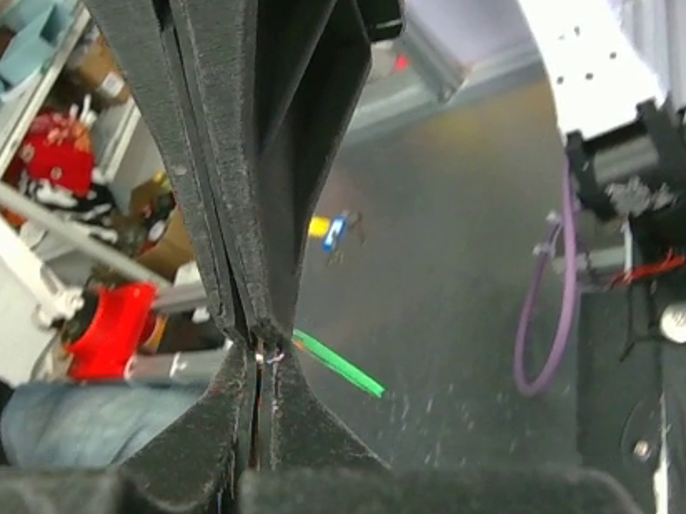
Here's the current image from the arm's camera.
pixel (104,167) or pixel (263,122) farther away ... Pixel (104,167)
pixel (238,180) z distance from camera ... 0.12 meters
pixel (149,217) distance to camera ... 2.14 meters
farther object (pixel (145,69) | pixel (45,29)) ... Pixel (45,29)
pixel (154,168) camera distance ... 2.24 meters
